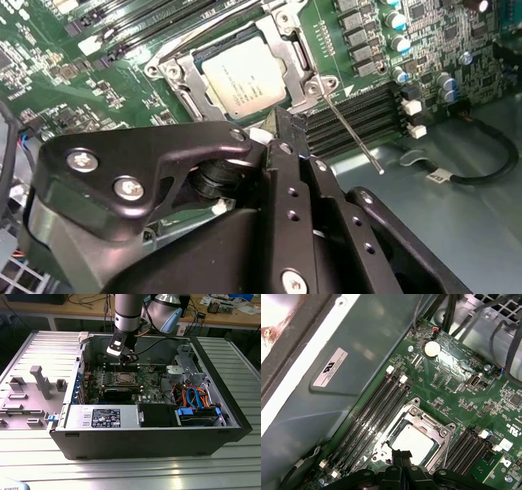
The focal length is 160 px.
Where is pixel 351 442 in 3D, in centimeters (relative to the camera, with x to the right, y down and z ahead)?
(-5.5, 6.5, 21.6)

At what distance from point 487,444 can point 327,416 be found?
0.186 m

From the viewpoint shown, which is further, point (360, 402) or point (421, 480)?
point (360, 402)

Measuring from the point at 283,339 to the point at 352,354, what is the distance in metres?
0.058

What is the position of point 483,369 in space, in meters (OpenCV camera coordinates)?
(0.118, -0.032, 0.206)

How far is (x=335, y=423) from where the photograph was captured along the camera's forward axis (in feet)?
0.694

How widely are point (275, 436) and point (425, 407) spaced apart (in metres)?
0.161

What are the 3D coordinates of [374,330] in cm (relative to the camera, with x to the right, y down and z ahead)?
(-1.4, -5.2, 13.2)

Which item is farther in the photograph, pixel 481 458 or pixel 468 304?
pixel 468 304

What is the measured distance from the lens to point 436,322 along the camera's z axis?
228 mm

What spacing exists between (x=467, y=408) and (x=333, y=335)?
18.8 centimetres

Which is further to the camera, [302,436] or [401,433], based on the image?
[401,433]

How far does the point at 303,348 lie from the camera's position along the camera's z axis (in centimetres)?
7.0

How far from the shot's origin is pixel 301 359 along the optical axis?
7.0 cm

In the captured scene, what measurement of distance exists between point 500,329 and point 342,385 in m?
0.221

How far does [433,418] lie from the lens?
8.08 inches

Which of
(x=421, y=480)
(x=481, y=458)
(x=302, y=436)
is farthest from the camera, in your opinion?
(x=481, y=458)

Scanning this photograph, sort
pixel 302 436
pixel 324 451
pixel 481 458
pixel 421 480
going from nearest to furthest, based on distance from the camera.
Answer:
pixel 421 480, pixel 302 436, pixel 481 458, pixel 324 451

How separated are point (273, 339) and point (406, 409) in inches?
9.23

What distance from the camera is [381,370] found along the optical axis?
8.51 inches

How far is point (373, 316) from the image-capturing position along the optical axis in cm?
11.6

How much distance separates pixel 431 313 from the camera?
0.744 feet

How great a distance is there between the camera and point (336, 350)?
0.102 metres
